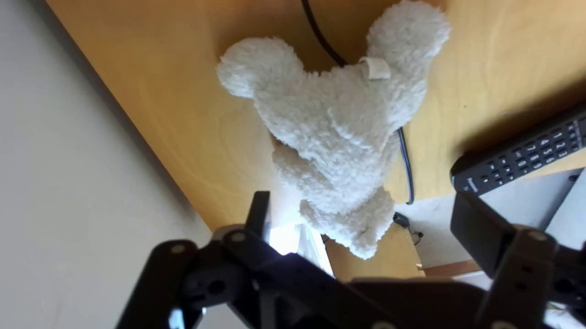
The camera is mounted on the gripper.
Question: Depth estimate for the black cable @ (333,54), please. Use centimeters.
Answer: 23.6 centimeters

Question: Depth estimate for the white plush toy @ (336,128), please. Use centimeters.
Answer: 18.3 centimeters

